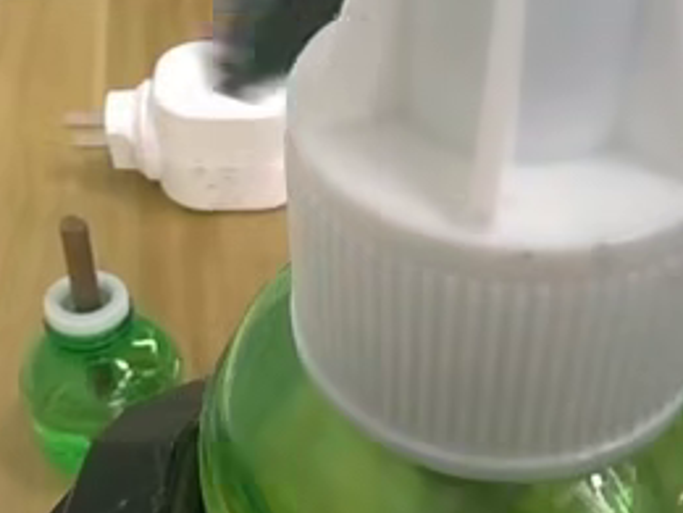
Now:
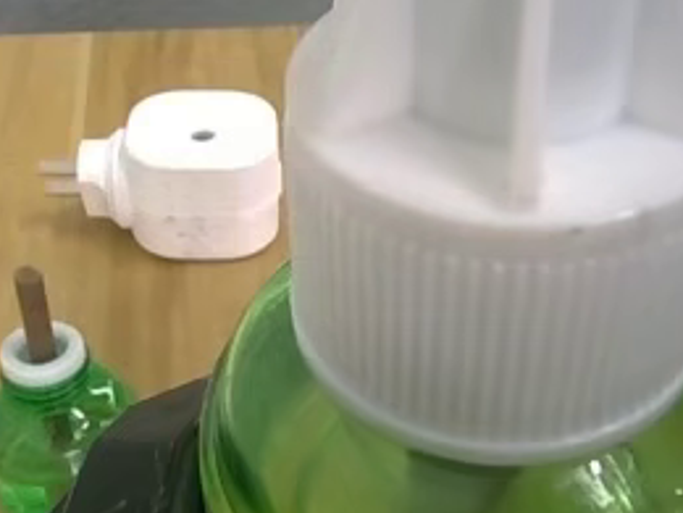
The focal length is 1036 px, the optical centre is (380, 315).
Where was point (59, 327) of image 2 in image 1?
[103, 277]
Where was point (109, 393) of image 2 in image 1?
[151, 344]
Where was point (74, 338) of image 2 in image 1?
[118, 287]
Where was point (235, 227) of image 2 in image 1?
[265, 177]
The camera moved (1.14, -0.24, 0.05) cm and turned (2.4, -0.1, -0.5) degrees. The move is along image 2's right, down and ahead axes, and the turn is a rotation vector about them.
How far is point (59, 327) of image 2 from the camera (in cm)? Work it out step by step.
Match in image 1: (103, 277)
Lens distortion: small
Without the rotation = (103, 277) rotated by (-2.4, 0.1, 0.5) degrees = (105, 318)
Disparity in x = 105 - 59 = 46 px
Pixels from centre = 105 - 380 = -275 px
Depth = (focal length * move right - pixels from centre * move ahead) / disparity = (1036 * 1.14 - (-275) * 0.05) / 46 = (1181.04 - (-13.75)) / 46 = 1194.79 / 46 = 26.0 cm
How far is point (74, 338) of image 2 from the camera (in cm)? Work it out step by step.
Match in image 1: (118, 287)
Lens distortion: small
Without the rotation = (118, 287) rotated by (-2.4, 0.1, 0.5) degrees = (120, 328)
Disparity in x = 120 - 74 = 46 px
Pixels from centre = 120 - 380 = -260 px
Depth = (focal length * move right - pixels from centre * move ahead) / disparity = (1036 * 1.14 - (-260) * 0.05) / 46 = (1181.04 - (-13)) / 46 = 1194.04 / 46 = 26.0 cm
